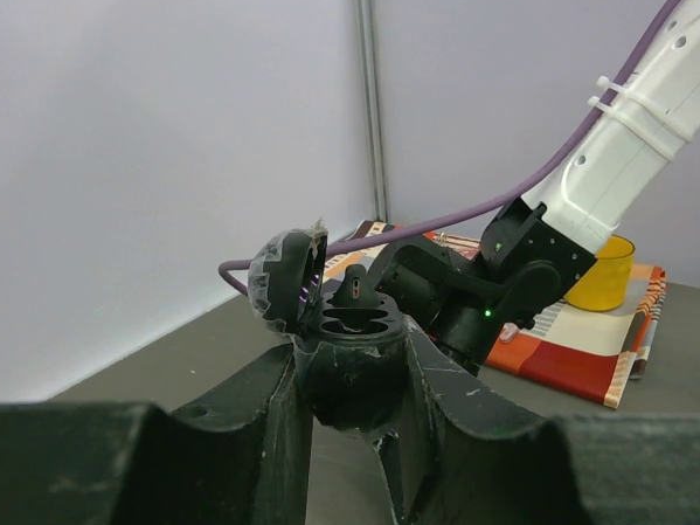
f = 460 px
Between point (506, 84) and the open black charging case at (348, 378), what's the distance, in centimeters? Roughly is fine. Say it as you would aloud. Eighty-two centimetres
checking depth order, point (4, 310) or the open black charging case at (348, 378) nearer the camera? The open black charging case at (348, 378)
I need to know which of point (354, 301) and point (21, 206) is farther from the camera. Point (21, 206)
